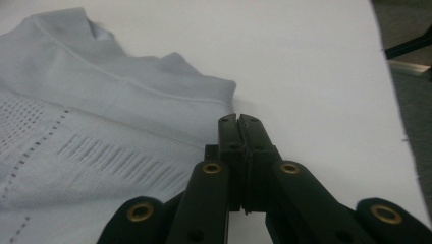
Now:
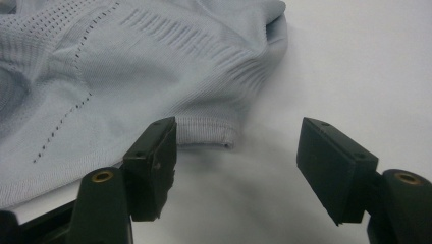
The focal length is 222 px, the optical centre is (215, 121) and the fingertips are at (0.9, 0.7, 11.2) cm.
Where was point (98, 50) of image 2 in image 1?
[32, 190]
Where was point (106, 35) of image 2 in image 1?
[40, 170]
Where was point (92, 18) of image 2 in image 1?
[23, 151]
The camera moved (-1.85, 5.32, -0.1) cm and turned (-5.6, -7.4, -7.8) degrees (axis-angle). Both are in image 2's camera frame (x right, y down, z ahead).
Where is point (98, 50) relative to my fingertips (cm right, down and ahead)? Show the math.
Same point in image 1: (32, 190)
Lens distortion: small
With the camera's turn undone = (32, 190) rotated by (5.6, 7.4, 7.8) degrees = (73, 141)
Disparity in y = 141 - 50 = 91 px
Pixels from centre = 141 - 121 = 20 px
Depth = (focal length * move down - pixels from centre * move ahead) / disparity = (222 * 5.32 - 20 * (-0.1)) / 91 = (1181.04 - (-2)) / 91 = 1183.04 / 91 = 13.0 cm
Right of the camera = (x - centre x) * depth / focal length = (98 - 215) * 13.0 / 222 = -6.9 cm
Down from the camera = (y - centre y) * depth / focal length = (50 - 121) * 13.0 / 222 = -4.2 cm
Offset = (right, down, depth) - fingertips = (-6.9, -4.2, 13.0) - (0.9, 0.7, 11.2) = (-7.8, -4.9, 1.8) cm
Would closing now pinch that exact spot? no
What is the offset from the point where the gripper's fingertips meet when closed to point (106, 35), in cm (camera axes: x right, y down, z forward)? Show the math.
Same point in image 1: (40, 170)
Lens distortion: small
With the camera's turn undone = (40, 170) rotated by (5.6, 7.4, 7.8) degrees = (81, 125)
Disparity in y = 125 - 35 = 90 px
Pixels from centre = 125 - 121 = 4 px
Depth = (focal length * move down - pixels from centre * move ahead) / disparity = (222 * 5.32 - 4 * (-0.1)) / 90 = (1181.04 - (-0.4)) / 90 = 1181.44 / 90 = 13.1 cm
Right of the camera = (x - centre x) * depth / focal length = (106 - 215) * 13.1 / 222 = -6.4 cm
Down from the camera = (y - centre y) * depth / focal length = (35 - 121) * 13.1 / 222 = -5.1 cm
Offset = (right, down, depth) - fingertips = (-6.4, -5.1, 13.1) - (0.9, 0.7, 11.2) = (-7.3, -5.8, 1.9) cm
Would closing now pinch that exact spot? no
